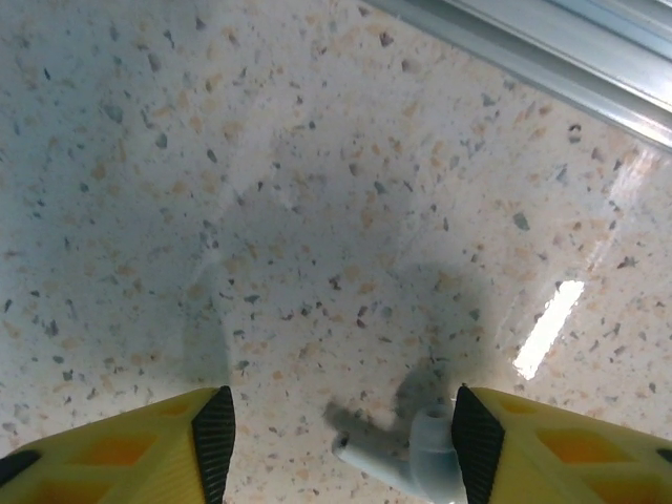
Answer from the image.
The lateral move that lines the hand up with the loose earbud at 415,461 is 1.7 centimetres to the right.
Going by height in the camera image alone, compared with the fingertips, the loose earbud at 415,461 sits lower.
